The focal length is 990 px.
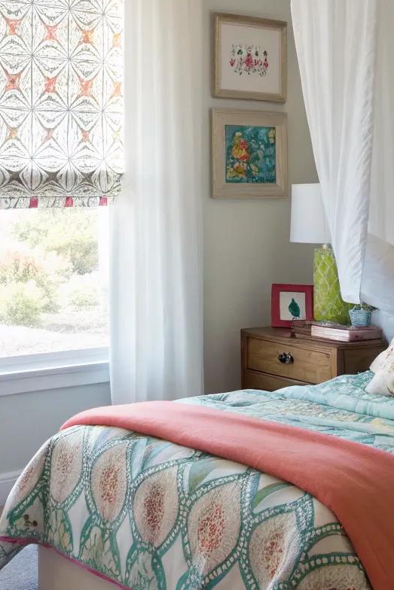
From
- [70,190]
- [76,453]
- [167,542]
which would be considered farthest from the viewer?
[70,190]

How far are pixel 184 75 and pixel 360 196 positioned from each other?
1.64 meters

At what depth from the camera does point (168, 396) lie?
4.41 m

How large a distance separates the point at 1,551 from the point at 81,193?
157 centimetres

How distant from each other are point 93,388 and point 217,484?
1.99 meters

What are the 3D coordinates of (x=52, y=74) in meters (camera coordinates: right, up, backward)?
(-0.61, 0.93, -4.10)

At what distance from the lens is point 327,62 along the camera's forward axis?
2.87m

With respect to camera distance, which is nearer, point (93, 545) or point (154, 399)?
point (93, 545)

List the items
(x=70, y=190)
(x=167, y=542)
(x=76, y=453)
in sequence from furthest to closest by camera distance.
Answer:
1. (x=70, y=190)
2. (x=76, y=453)
3. (x=167, y=542)

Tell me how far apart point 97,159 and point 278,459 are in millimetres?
2136

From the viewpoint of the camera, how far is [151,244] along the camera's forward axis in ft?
14.1

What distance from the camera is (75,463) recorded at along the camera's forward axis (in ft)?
9.93

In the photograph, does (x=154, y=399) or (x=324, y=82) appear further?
(x=154, y=399)

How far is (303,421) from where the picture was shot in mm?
2996

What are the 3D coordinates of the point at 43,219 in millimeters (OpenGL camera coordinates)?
(-656, 325, -4245)

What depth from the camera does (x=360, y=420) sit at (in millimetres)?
3101

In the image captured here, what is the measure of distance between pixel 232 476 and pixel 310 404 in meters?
0.92

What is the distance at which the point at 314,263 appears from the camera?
15.2ft

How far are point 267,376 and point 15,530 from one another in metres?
1.58

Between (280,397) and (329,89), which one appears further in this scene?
(280,397)

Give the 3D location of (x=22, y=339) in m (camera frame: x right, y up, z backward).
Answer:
(-0.74, -0.18, -4.25)

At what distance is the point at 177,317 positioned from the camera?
436 cm

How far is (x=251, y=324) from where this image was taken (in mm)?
4778
